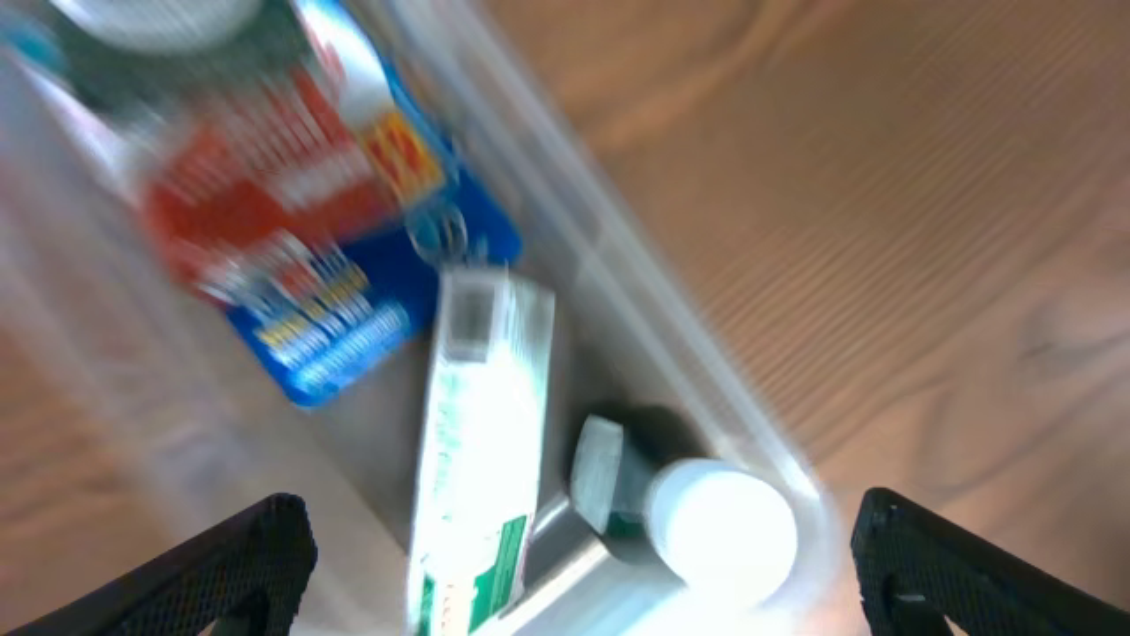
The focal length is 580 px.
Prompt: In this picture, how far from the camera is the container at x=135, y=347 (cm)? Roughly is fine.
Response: 22 cm

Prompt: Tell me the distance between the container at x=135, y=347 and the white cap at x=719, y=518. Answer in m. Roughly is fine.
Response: 0.23 m

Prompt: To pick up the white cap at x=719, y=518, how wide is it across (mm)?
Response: 37 mm

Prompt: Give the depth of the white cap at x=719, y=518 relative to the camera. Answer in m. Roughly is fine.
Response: 0.13 m

